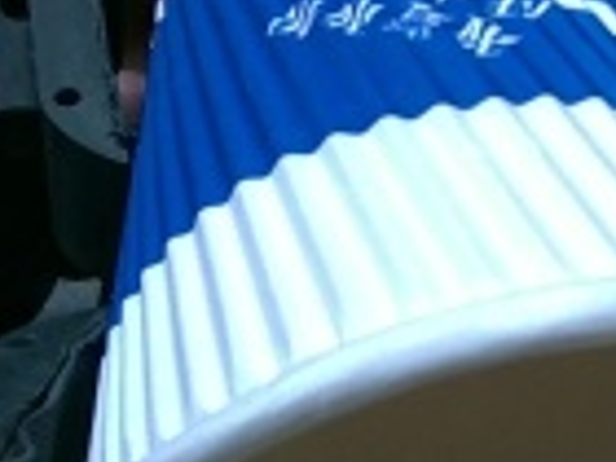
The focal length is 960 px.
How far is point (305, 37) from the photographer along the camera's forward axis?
0.075 m

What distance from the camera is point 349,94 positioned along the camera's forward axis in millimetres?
68

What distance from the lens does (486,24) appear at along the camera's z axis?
7.2 centimetres

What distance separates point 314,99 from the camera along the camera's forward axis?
0.226ft

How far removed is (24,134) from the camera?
0.120 meters

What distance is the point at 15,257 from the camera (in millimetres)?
336

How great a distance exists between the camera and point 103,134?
0.108m

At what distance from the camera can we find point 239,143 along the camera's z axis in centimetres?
6.9

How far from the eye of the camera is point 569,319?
49mm

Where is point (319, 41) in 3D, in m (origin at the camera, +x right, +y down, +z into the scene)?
(0.001, -0.014, 0.074)
